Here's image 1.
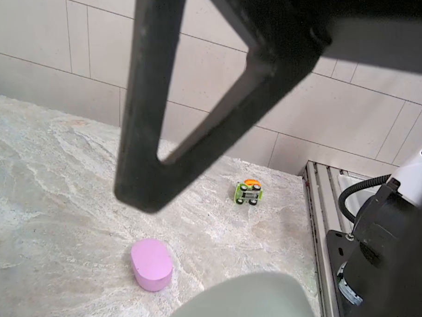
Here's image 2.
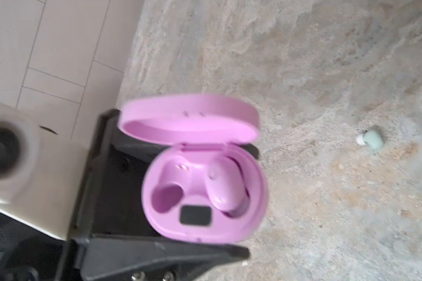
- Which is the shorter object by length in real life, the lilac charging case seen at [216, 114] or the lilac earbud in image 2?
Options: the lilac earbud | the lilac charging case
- the lilac earbud
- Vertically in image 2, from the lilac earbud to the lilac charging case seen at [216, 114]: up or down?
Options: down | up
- up
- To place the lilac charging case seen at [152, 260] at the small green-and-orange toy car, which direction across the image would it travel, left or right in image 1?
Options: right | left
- right
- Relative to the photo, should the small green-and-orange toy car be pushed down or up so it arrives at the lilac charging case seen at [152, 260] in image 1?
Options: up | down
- down
